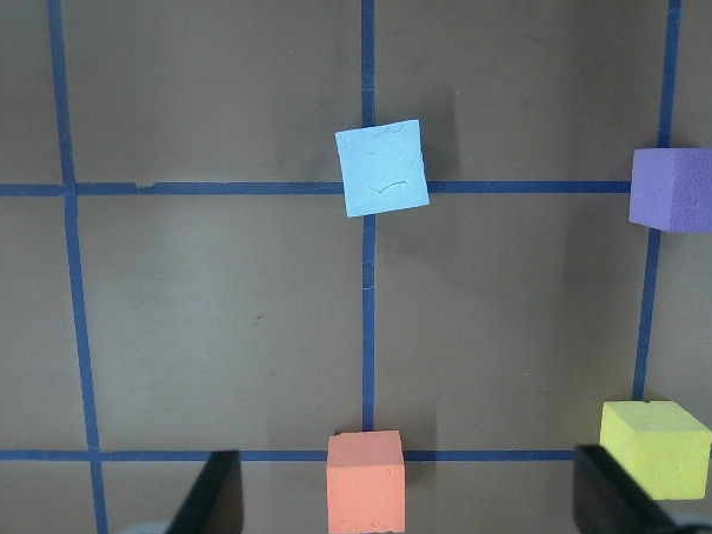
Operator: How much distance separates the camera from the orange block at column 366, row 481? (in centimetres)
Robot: Its depth is about 42.5 cm.
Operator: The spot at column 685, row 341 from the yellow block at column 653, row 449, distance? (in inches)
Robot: Approximately 4.1 in.
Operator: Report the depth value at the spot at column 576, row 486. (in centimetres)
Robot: Roughly 14.4 cm from the viewpoint.
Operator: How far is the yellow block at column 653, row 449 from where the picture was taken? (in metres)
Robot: Depth: 0.417 m.
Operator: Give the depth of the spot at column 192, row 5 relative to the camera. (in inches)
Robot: It's 16.5 in away.
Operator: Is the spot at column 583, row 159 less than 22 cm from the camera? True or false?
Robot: false
